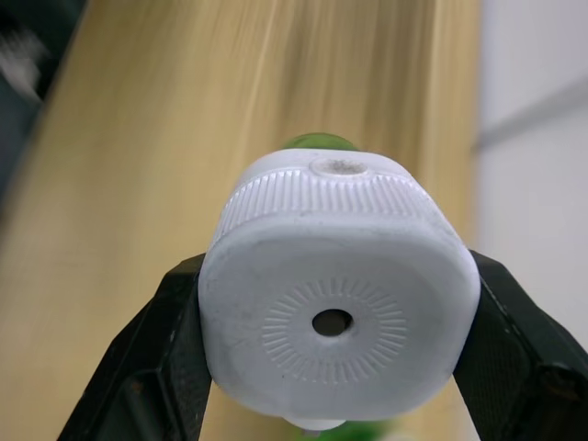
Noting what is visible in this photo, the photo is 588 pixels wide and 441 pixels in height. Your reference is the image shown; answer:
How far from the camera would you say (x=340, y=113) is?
22.9 cm

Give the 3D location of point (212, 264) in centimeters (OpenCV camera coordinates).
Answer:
(-1.6, 0.8, 6.7)

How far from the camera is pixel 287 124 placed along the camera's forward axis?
8.33 inches

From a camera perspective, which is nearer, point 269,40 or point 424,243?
point 424,243

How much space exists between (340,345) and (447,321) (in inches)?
0.91

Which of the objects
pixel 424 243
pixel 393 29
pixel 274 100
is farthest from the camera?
pixel 393 29

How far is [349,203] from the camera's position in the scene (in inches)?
2.61

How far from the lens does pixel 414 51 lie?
268mm

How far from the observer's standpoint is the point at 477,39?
304mm

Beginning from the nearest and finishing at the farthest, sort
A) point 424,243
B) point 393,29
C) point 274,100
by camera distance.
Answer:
point 424,243 < point 274,100 < point 393,29

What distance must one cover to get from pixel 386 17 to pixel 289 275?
0.261 m

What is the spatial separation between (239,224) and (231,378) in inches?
1.44

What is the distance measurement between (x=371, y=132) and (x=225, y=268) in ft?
0.640

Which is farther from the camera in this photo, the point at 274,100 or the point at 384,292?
the point at 274,100

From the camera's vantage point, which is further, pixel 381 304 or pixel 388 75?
pixel 388 75

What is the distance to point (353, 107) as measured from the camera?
0.770 ft

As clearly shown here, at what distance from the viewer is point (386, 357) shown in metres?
0.078

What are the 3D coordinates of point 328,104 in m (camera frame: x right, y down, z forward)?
(0.021, -0.073, 0.226)

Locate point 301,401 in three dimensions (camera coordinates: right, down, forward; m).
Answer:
(0.001, 0.042, 0.082)

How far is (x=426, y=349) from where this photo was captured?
7.4cm

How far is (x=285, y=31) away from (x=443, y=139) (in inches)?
5.35

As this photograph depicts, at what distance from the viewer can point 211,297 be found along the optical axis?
69mm
